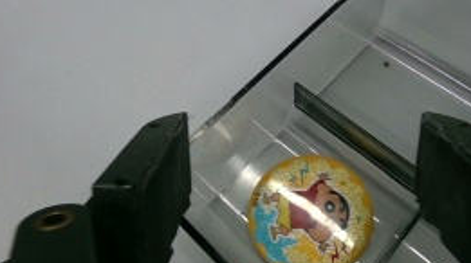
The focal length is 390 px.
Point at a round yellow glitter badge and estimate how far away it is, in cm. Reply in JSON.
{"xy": [309, 213], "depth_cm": 13.7}
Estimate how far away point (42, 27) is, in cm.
20.6
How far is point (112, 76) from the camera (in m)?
0.185
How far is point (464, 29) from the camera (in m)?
0.151
